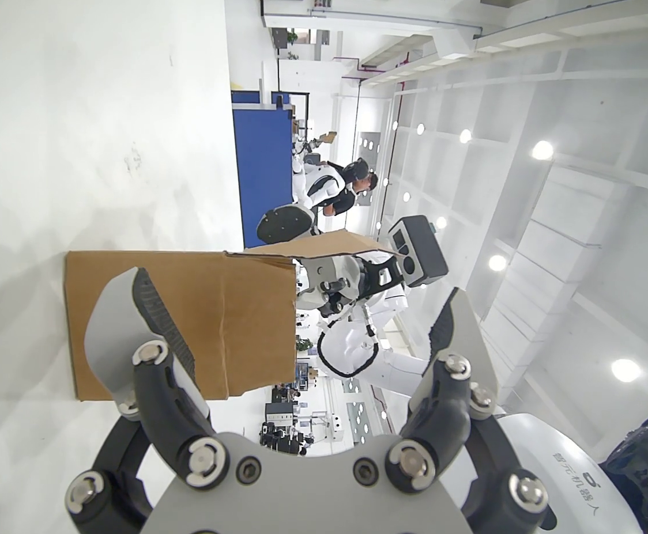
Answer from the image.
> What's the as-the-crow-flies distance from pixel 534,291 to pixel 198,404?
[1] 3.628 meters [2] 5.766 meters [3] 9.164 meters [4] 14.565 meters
[2]
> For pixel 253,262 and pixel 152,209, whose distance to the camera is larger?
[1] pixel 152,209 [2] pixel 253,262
[1]
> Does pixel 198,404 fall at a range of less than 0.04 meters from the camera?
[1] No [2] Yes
[1]
